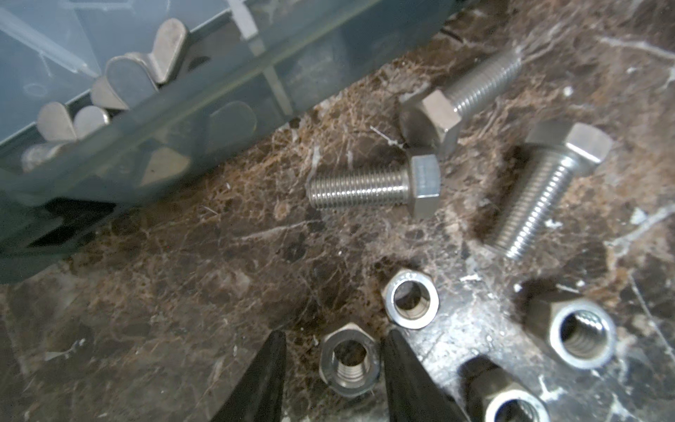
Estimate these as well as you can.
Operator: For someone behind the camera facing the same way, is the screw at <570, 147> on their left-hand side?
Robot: No
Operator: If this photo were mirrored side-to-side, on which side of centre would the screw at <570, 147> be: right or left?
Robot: Left
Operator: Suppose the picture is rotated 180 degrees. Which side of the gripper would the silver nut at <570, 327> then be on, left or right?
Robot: Left
